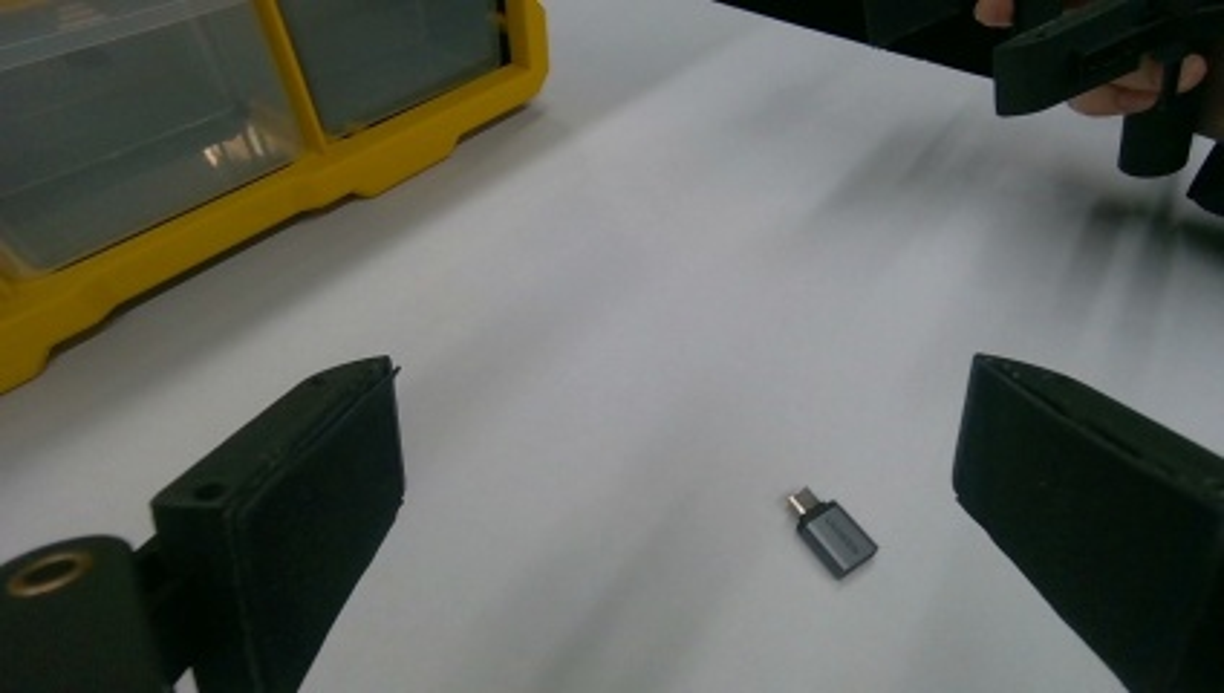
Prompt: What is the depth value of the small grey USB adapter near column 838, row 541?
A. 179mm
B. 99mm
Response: A

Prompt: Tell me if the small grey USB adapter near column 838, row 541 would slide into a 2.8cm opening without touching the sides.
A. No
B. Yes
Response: B

